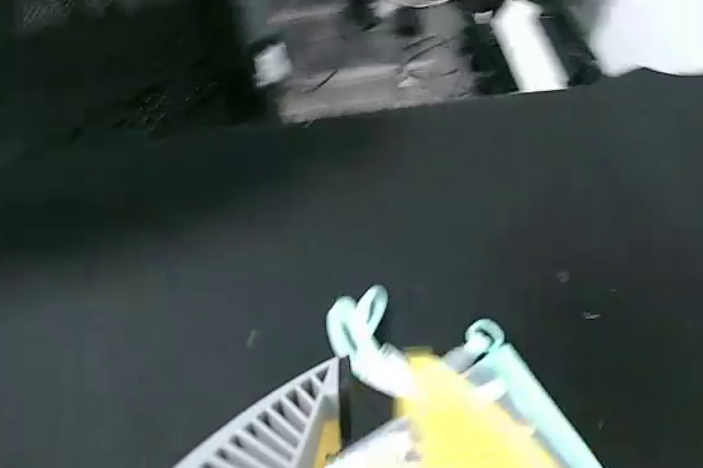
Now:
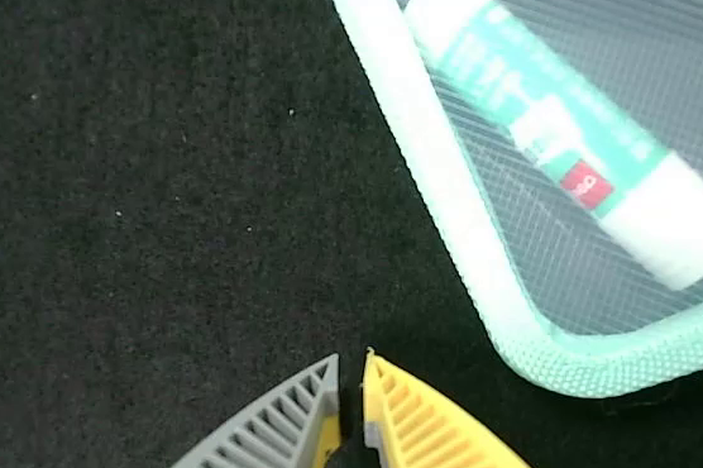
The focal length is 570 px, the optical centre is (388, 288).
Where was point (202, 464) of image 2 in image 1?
on the gripper
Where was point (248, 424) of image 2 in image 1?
on the gripper
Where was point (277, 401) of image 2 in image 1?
on the gripper
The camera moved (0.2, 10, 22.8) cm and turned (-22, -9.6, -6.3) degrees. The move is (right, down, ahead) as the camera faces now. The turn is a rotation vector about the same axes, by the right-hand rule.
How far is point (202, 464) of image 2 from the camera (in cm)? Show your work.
Same point in image 1: it moves with the camera, so can't triangulate
Estimated depth: about 9.9 cm
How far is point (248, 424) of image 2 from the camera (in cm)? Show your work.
Same point in image 1: it moves with the camera, so can't triangulate
Estimated depth: about 11.2 cm
